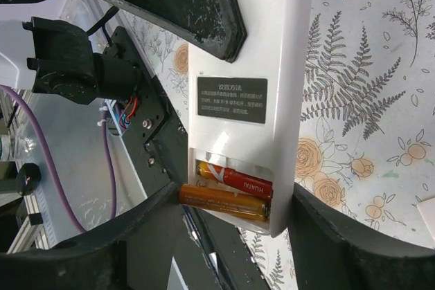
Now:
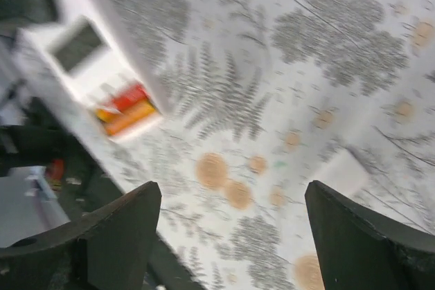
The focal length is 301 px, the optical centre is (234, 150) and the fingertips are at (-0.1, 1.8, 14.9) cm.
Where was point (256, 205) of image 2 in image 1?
[346, 209]
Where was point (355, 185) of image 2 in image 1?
out of view
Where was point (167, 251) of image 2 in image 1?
[231, 225]
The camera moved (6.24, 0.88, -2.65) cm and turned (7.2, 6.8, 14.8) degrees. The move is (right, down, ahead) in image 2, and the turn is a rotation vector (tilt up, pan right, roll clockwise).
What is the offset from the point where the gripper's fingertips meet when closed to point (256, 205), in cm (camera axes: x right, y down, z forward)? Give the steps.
Same point in image 1: (346, 209)
Lens distortion: small
With the camera's turn undone = (346, 209) rotated by (-7.2, -6.8, -14.8) degrees = (325, 220)
Parallax in x = 325 - 256 = 69 px
Pixels from centre = 325 - 234 = 91 px
Depth = (focal length * move right - pixels from centre * move ahead) / parallax = (301 * 6.24 - 91 * (-2.65)) / 69 = (1878.24 - (-241.15)) / 69 = 2119.39 / 69 = 30.7 cm
Right of the camera = (x - centre x) * depth / focal length = (256 - 234) * 30.7 / 301 = 2.2 cm
Down from the camera = (y - centre y) * depth / focal length = (205 - 150) * 30.7 / 301 = 5.6 cm
From the fingertips = (right, down, depth) - fingertips = (2.2, 5.6, 30.7) - (-0.1, 1.8, 14.9) = (2.3, 3.8, 15.8) cm
Between the fingers? no
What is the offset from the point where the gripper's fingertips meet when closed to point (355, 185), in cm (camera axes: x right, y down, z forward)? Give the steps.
Same point in image 1: out of view, so can't triangulate
Estimated depth ≈ 25.1 cm
Right of the camera = (x - centre x) * depth / focal length = (355 - 234) * 25.1 / 301 = 10.1 cm
Down from the camera = (y - centre y) * depth / focal length = (185 - 150) * 25.1 / 301 = 2.9 cm
From the fingertips = (right, down, depth) - fingertips = (10.1, 2.9, 25.1) - (-0.1, 1.8, 14.9) = (10.2, 1.1, 10.2) cm
Between the fingers? no
